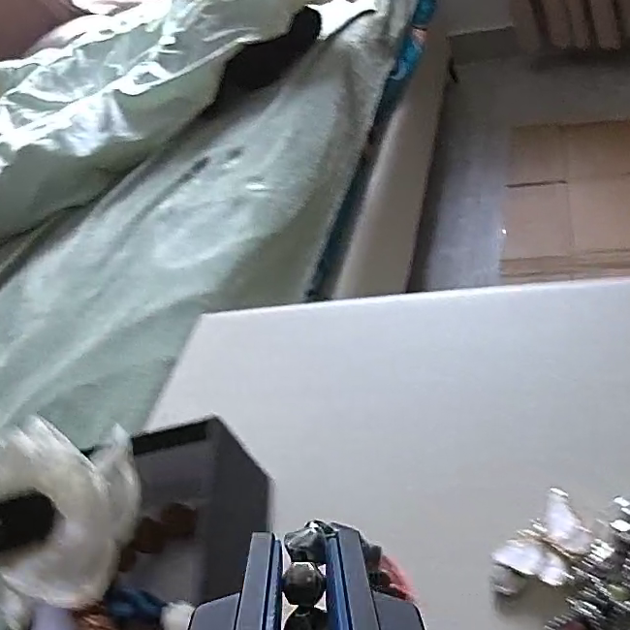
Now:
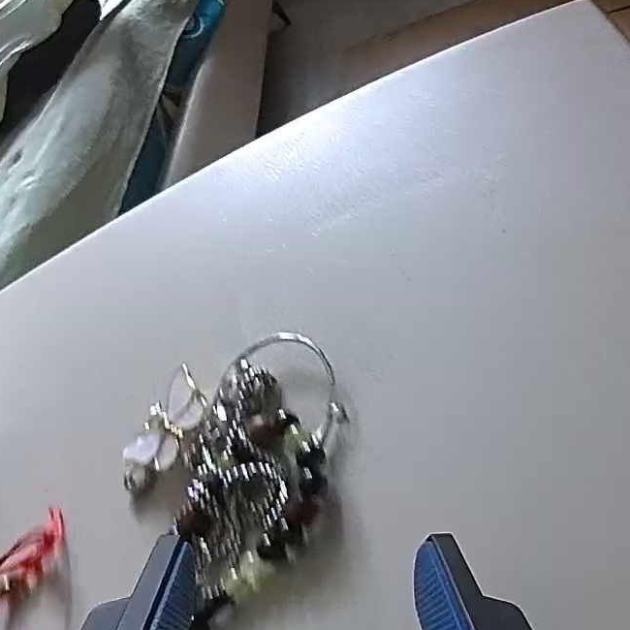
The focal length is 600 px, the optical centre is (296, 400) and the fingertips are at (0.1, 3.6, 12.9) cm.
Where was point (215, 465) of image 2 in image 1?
[608, 592]
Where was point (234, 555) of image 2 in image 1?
out of view
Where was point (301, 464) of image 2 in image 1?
out of view
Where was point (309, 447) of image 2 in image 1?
out of view
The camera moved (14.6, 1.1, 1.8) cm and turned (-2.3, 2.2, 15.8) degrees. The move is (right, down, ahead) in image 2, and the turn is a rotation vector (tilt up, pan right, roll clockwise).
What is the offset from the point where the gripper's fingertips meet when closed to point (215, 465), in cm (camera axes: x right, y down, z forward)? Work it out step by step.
In image 1: (608, 592)
Lens distortion: too large to triangulate
Estimated depth: about 18.1 cm
Right of the camera = (x - centre x) * depth / focal length = (215 - 296) * 18.1 / 600 = -2.4 cm
Down from the camera = (y - centre y) * depth / focal length = (465 - 400) * 18.1 / 600 = 2.0 cm
Offset = (right, down, depth) - fingertips = (-2.4, 2.0, 18.1) - (0.1, 3.6, 12.9) = (-2.5, -1.6, 5.2) cm
Would the fingertips close on that exact spot? no
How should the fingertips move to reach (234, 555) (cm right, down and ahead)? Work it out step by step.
In image 1: out of view, so can't triangulate
Estimated depth: about 16.6 cm
Right of the camera = (x - centre x) * depth / focal length = (234 - 296) * 16.6 / 600 = -1.7 cm
Down from the camera = (y - centre y) * depth / focal length = (555 - 400) * 16.6 / 600 = 4.3 cm
Offset = (right, down, depth) - fingertips = (-1.7, 4.3, 16.6) - (0.1, 3.6, 12.9) = (-1.8, 0.7, 3.7) cm
Would the fingertips close on that exact spot? no
